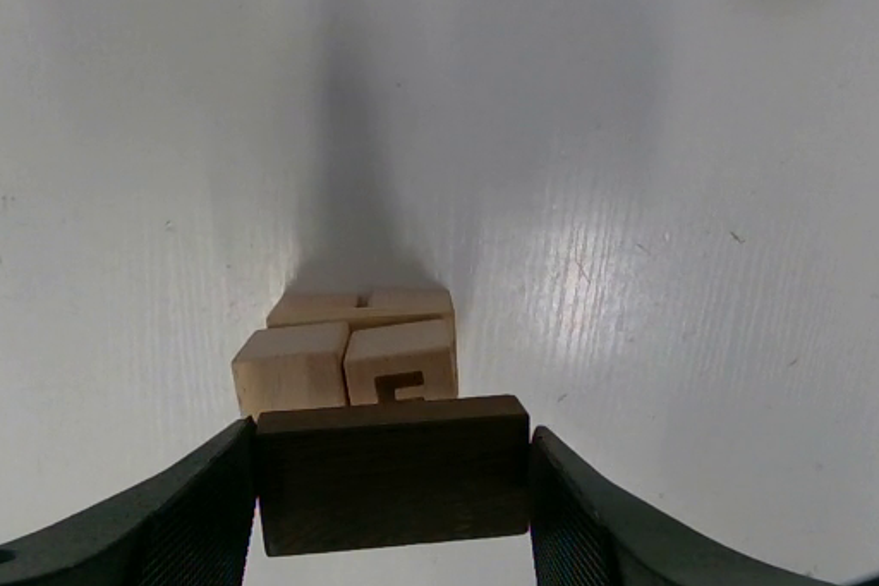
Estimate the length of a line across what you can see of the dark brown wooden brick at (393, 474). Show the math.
Actual size ≈ 3.1 cm
Edges: (388, 405), (399, 544)
Size in the image = √((399 - 388)² + (544 - 405)²) = 139 px
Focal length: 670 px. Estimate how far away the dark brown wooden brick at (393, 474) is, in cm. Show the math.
Distance = focal length · actual size / size in the image = 670 · 3.1 / 139 = 14.9 cm
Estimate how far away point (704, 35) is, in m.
0.227
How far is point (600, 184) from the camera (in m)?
0.243
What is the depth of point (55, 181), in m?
0.239
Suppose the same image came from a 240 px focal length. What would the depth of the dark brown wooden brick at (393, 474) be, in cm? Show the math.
Distance = focal length · actual size / size in the image = 240 · 3.1 / 139 = 5.4 cm
